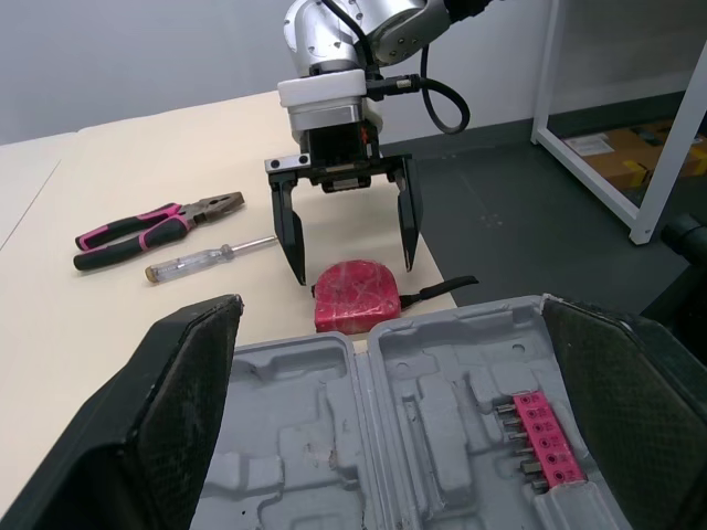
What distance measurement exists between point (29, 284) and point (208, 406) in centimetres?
39.5

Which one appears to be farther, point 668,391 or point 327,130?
point 327,130

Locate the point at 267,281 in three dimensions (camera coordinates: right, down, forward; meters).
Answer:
(-0.069, 0.011, 0.341)

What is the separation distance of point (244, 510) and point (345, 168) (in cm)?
20.5

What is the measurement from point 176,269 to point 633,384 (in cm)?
34.4

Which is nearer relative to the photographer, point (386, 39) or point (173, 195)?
point (386, 39)

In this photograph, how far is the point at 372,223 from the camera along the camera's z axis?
37.7cm

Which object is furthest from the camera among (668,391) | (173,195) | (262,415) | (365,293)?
(173,195)

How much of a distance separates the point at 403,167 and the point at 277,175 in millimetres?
86

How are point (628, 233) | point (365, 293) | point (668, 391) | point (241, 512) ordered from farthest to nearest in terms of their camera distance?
point (628, 233) → point (365, 293) → point (241, 512) → point (668, 391)

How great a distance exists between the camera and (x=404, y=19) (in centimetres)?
29.9

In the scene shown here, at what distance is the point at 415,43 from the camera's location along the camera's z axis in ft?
1.037

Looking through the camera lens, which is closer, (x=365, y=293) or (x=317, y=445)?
(x=317, y=445)

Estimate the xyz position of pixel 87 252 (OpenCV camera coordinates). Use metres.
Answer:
(-0.234, -0.013, 0.375)

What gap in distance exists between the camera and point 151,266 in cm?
35.1

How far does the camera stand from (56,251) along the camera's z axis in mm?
406

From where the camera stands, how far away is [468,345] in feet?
0.884

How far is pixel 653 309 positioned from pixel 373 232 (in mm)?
371

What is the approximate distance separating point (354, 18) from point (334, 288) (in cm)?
18.7

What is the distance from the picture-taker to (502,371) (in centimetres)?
23.7

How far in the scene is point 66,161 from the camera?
55.2cm

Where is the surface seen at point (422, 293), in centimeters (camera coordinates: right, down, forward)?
(4.7, 1.8, 30.9)

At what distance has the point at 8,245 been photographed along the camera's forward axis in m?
0.423
